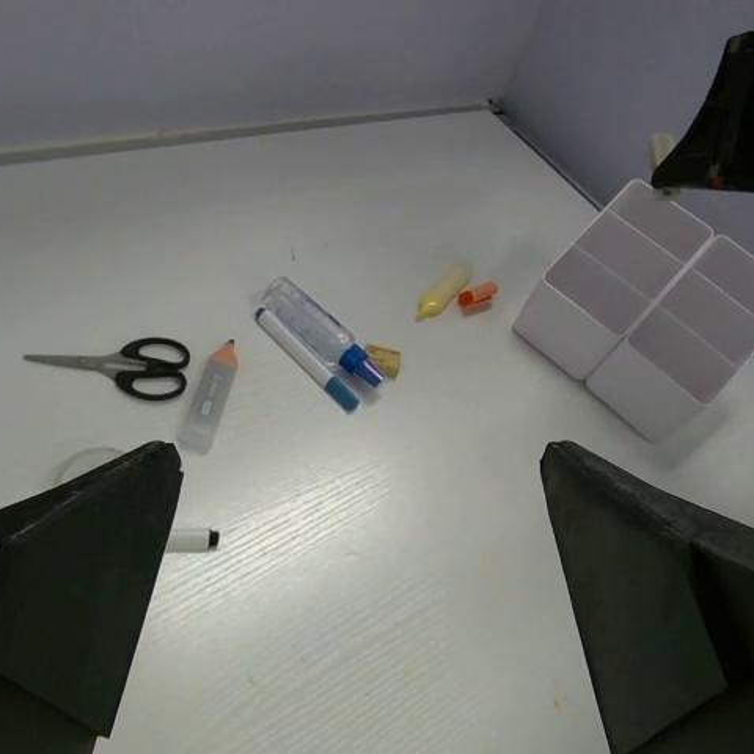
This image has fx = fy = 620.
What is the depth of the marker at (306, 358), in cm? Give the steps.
Real size ≈ 12.2 cm
Edge pixels: (258, 310), (355, 408)
Size in pixels = √((355 - 258)² + (408 - 310)²) = 138 px
Distance from the camera = focal length · real size / size in pixels = 620 · 12.2 / 138 = 54.8 cm
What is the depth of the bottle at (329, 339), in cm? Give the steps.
Real size ≈ 12.9 cm
Edge pixels: (269, 286), (380, 384)
Size in pixels = √((380 - 269)² + (384 - 286)²) = 148 px
Distance from the camera = focal length · real size / size in pixels = 620 · 12.9 / 148 = 54.0 cm
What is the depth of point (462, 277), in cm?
63.6
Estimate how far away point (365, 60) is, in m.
0.757
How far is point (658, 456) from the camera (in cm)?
57.8
